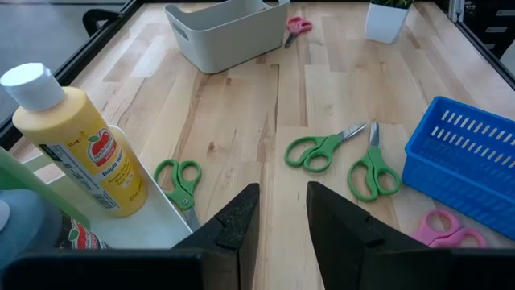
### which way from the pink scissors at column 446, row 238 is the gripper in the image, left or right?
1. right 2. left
2

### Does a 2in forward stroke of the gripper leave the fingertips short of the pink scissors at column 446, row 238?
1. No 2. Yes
2

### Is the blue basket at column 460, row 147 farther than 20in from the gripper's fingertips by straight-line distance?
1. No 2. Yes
1

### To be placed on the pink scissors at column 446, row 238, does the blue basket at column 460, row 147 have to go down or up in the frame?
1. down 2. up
1

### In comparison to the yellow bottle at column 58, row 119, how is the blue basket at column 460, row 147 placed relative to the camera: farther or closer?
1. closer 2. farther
2

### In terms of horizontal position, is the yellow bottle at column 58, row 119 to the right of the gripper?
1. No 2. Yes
1

